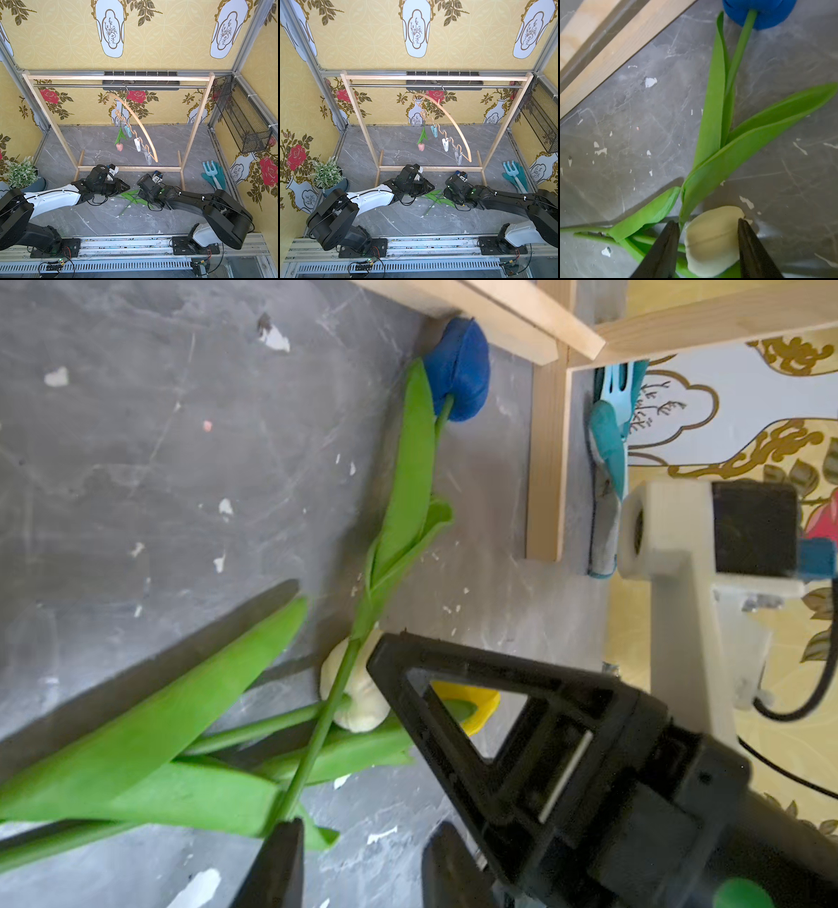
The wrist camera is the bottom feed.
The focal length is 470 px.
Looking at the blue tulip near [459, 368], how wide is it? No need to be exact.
0.03 m

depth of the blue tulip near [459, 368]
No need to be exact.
0.21 m

